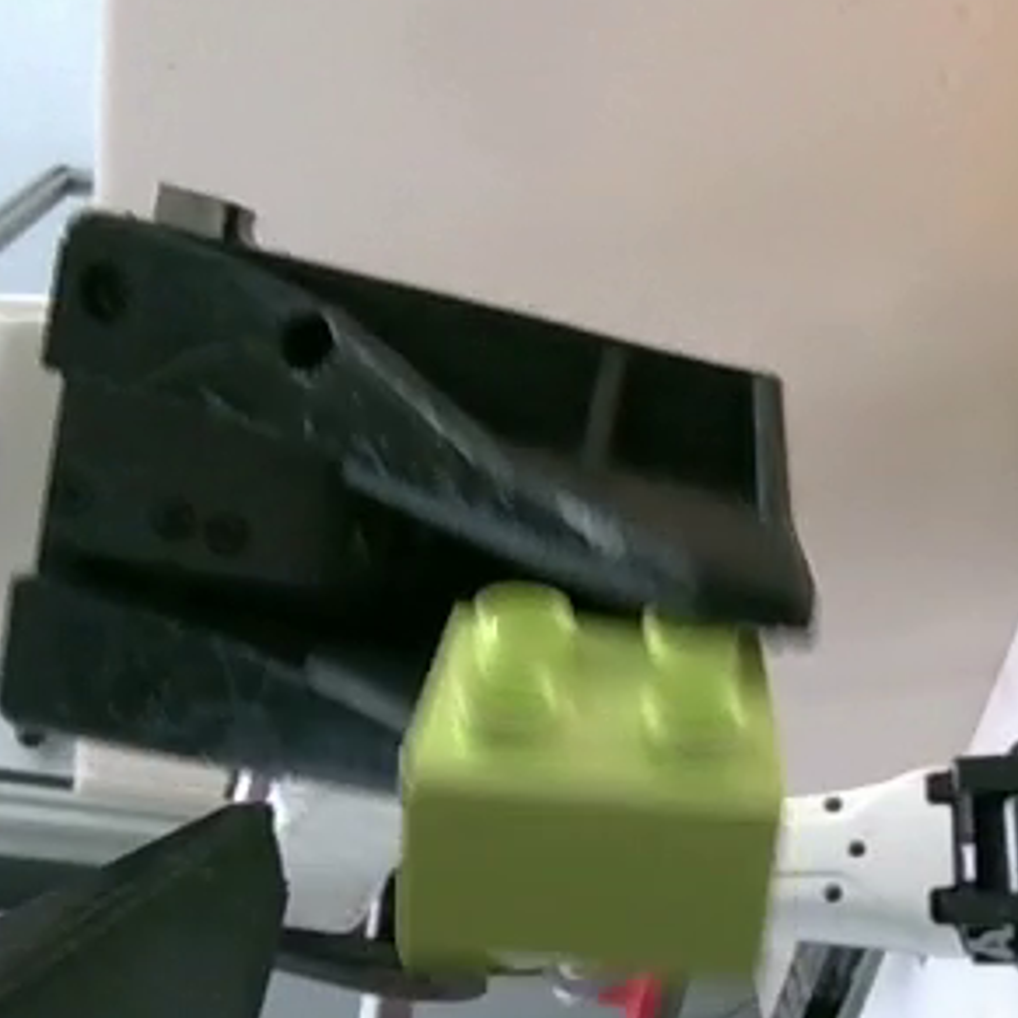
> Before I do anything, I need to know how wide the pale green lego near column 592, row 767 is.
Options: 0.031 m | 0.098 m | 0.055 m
0.031 m
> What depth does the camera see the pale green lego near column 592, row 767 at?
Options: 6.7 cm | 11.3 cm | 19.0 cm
11.3 cm
